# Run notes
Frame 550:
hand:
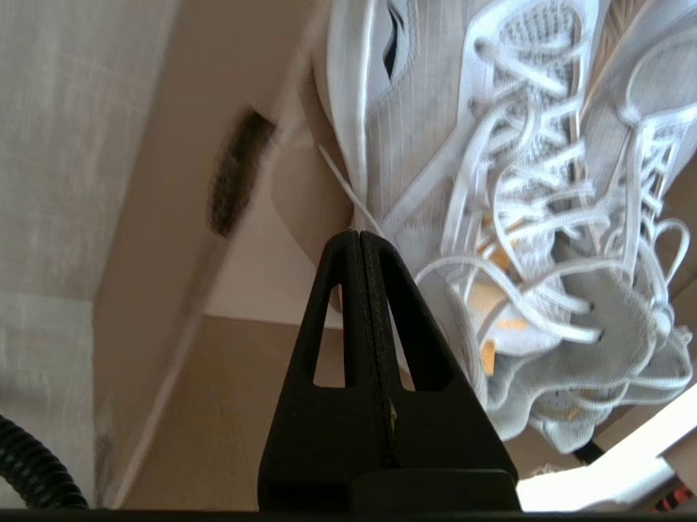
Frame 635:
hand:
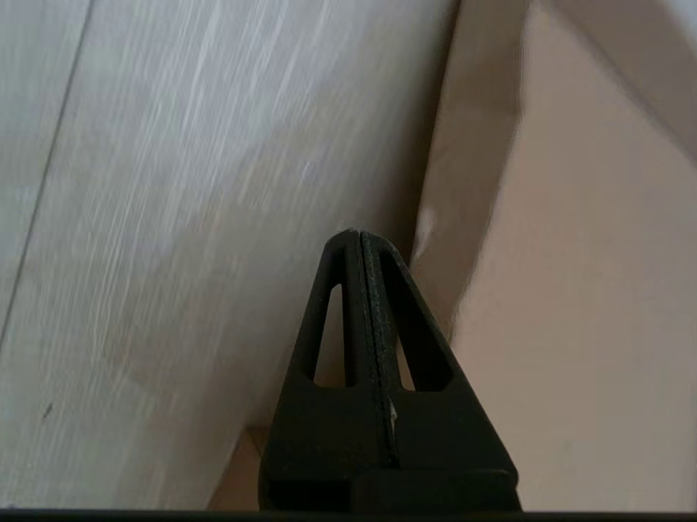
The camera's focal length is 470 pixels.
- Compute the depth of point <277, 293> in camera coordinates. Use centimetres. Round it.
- around 23 cm
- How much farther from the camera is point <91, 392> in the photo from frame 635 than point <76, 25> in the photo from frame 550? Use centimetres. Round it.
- 4 cm
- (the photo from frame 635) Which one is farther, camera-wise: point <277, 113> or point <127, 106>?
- point <277, 113>
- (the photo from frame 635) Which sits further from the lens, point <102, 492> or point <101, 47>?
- point <102, 492>
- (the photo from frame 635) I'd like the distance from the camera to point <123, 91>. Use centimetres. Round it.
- around 17 cm
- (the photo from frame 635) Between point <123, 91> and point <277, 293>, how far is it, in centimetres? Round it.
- around 11 cm
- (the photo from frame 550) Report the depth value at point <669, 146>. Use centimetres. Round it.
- around 20 cm
